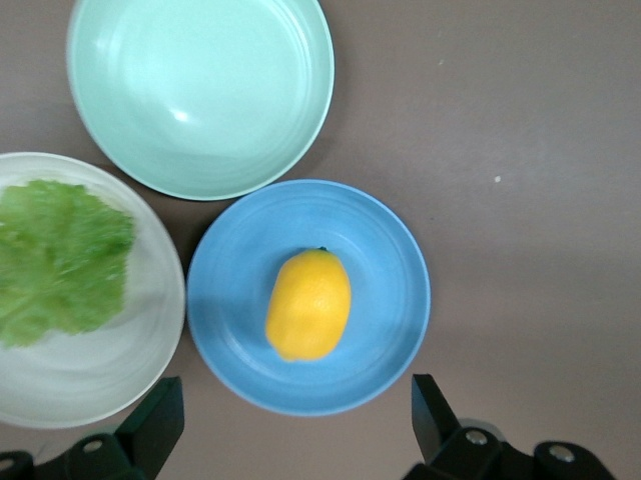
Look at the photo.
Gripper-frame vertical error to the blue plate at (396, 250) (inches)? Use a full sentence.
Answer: The up/down offset of the blue plate from the tool axis, in the tool frame, is 1.3 inches up.
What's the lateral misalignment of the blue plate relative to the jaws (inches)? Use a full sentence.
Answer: The horizontal offset in the image from the tool tip to the blue plate is 2.8 inches right.
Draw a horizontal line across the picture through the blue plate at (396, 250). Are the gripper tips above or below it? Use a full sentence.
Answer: In the picture, the gripper tips are below the blue plate at (396, 250).
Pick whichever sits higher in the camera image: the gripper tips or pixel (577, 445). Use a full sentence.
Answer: In the camera image, the gripper tips appear higher than pixel (577, 445).
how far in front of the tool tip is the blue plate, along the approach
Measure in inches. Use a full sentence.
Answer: Ignoring sideways offset, the blue plate is ahead of the fingertips along the approach axis by 6.3 inches.
